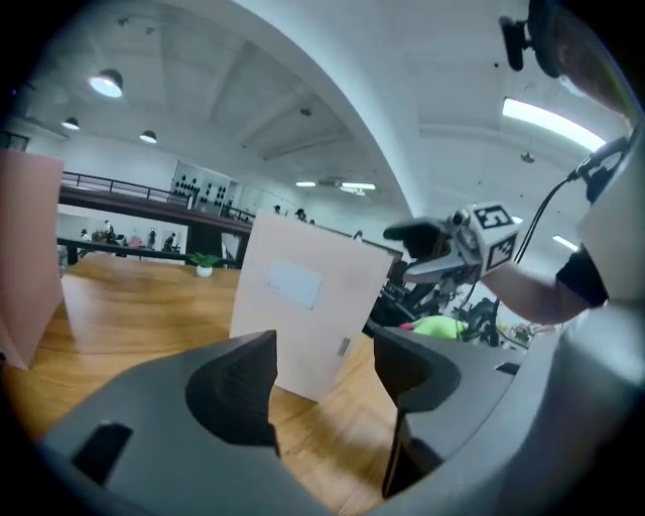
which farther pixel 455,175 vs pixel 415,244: pixel 455,175
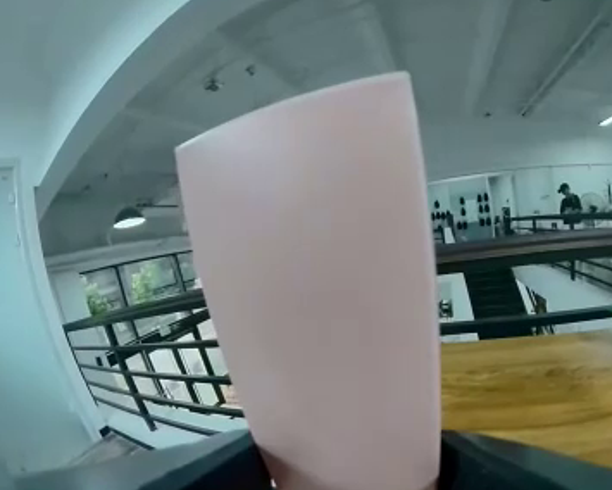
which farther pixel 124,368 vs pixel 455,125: pixel 455,125
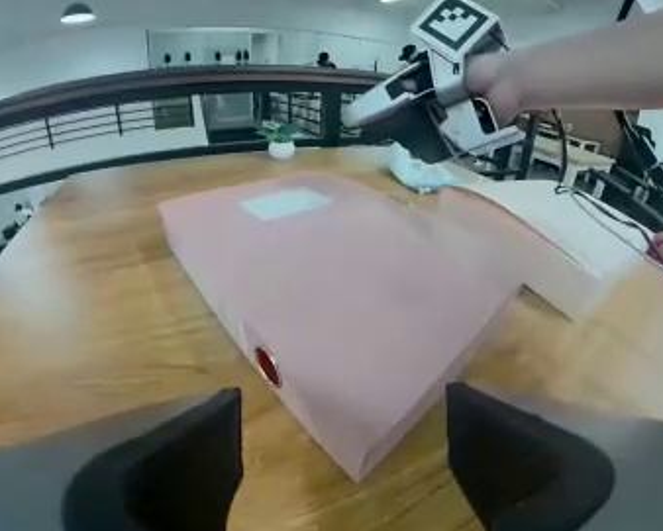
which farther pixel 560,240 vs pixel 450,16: pixel 560,240
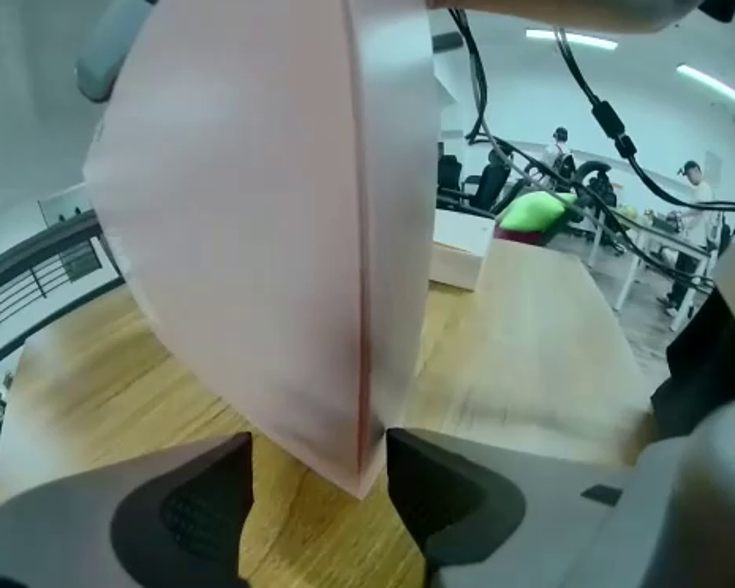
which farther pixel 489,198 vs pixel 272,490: pixel 489,198
